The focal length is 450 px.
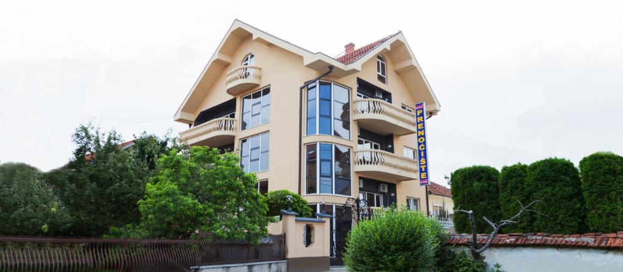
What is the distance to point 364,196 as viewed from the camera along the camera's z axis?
22.3 m

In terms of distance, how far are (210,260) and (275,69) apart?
13.3 m

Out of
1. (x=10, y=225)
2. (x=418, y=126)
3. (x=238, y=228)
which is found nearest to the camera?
(x=238, y=228)

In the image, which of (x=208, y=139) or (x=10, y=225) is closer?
(x=10, y=225)

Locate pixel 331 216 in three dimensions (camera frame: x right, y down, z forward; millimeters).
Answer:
(783, 3109, 17188)

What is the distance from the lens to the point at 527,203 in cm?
1148

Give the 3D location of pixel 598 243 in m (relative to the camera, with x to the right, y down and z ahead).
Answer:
(5.77, 2.16, 8.99)

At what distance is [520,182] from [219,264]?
8423 mm

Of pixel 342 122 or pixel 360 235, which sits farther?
pixel 342 122

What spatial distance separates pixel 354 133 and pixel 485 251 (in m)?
12.0

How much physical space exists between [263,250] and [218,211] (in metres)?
1.92

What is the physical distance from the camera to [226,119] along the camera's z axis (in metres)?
24.5

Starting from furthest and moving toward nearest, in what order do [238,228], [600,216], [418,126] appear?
[418,126] → [238,228] → [600,216]

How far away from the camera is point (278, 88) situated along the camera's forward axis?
75.7 ft

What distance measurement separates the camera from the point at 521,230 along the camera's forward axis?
37.2 ft

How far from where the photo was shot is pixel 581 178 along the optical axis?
10.8m

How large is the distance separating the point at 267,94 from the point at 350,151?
5.56 meters

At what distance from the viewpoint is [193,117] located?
1145 inches

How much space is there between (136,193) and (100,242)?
6.08 metres

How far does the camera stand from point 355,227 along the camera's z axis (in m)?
12.1

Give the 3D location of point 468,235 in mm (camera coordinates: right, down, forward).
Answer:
(4024, 2537, 11445)

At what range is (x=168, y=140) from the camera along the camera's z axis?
64.1ft
